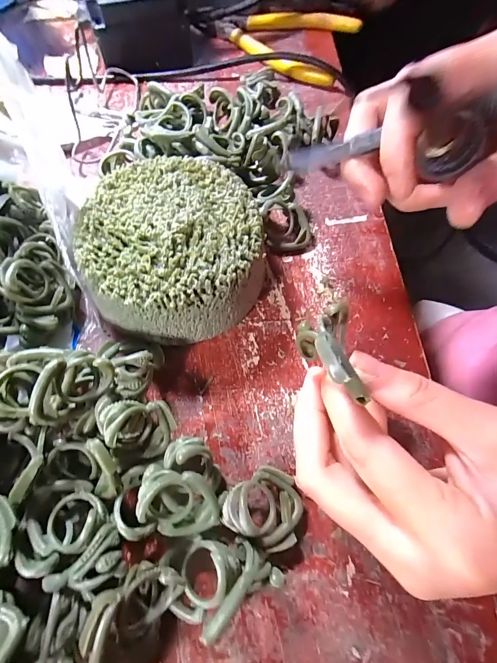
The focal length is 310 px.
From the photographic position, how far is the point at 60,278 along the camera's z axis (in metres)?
0.173

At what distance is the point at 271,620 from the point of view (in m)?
0.135

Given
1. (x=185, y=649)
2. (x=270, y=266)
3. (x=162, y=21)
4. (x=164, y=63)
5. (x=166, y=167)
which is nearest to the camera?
(x=185, y=649)

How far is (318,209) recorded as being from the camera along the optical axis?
0.764ft

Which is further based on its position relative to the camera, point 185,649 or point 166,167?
point 166,167

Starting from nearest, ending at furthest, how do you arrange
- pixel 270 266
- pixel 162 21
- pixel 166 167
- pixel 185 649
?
pixel 185 649
pixel 166 167
pixel 270 266
pixel 162 21

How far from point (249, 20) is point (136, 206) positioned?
0.268 m

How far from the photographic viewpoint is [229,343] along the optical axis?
0.187 meters

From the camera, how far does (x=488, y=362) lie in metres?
0.269

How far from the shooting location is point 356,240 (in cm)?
22.3

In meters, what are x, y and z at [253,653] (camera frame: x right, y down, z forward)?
(0.001, 0.138, 0.129)

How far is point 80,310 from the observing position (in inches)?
7.40

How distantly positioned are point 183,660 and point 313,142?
0.979ft

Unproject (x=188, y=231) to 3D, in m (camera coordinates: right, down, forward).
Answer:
(-0.032, -0.051, 0.163)

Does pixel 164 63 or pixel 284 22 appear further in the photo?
pixel 284 22

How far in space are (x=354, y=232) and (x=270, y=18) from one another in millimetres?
245

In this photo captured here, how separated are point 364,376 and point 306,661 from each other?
4.86 inches

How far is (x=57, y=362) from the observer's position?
12.9cm

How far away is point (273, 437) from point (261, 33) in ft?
1.213

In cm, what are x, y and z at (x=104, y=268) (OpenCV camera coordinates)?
(-7.3, -3.1, 15.2)

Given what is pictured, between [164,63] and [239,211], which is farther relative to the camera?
[164,63]

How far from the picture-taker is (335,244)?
0.222 metres

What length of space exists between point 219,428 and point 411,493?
3.62 inches
